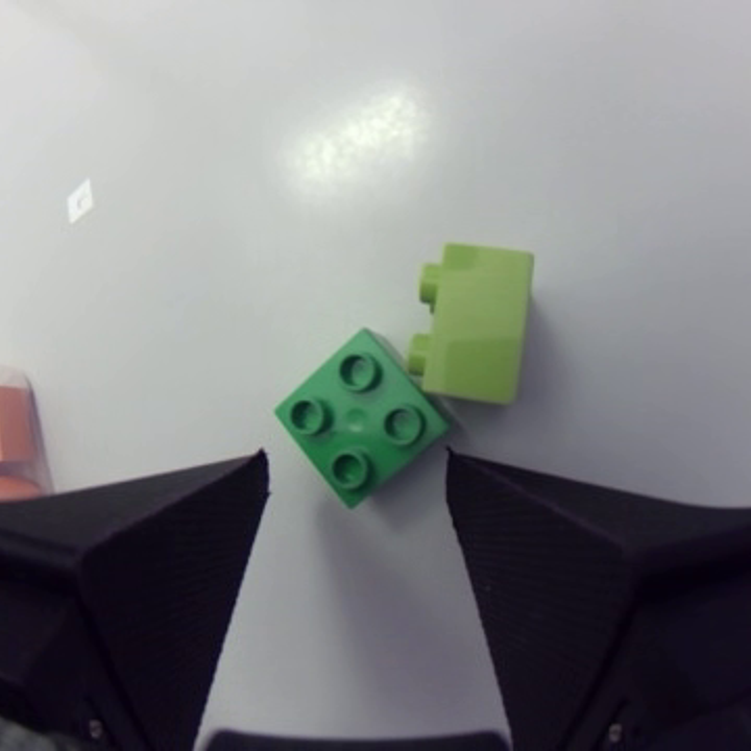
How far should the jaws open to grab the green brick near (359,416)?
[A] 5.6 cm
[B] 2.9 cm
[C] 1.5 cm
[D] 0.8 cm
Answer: B
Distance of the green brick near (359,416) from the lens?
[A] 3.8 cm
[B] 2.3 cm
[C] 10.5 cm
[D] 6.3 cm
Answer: C
